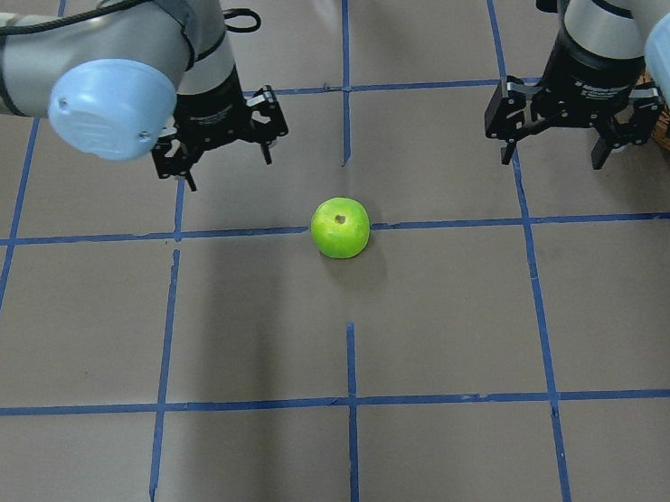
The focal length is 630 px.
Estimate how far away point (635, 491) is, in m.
0.725
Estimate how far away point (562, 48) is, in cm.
51.0
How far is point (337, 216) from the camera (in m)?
0.824
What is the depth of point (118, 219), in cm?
90.7
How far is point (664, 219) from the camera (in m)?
0.863
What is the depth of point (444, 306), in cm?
82.8
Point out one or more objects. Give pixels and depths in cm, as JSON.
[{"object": "green apple", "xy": [340, 227], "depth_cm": 81.8}]
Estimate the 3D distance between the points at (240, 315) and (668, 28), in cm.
62.1
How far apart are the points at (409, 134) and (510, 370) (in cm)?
37.1
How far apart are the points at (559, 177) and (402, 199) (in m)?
0.225
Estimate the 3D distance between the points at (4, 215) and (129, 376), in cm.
32.4
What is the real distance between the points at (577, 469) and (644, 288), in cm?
25.5
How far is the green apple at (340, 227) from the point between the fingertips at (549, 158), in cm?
28.0
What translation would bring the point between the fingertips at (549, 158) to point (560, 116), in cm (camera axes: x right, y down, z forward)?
-1.9, -2.6, -8.5
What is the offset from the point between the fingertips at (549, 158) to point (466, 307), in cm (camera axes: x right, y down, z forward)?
-4.9, 17.3, 17.8
